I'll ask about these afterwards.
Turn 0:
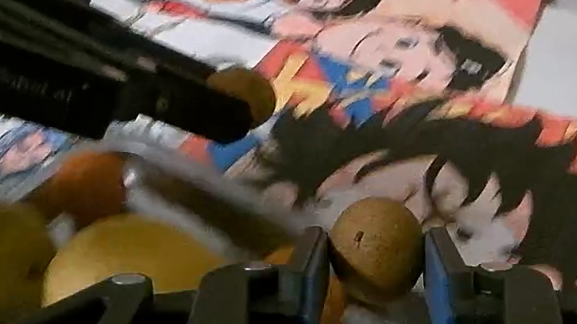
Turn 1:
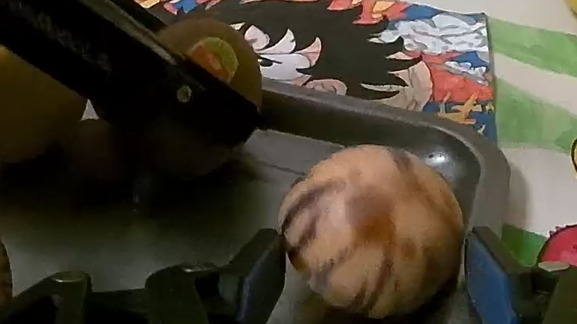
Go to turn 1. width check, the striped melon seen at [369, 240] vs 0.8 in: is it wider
Yes
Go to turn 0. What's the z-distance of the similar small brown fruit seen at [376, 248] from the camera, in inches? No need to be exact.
5 in
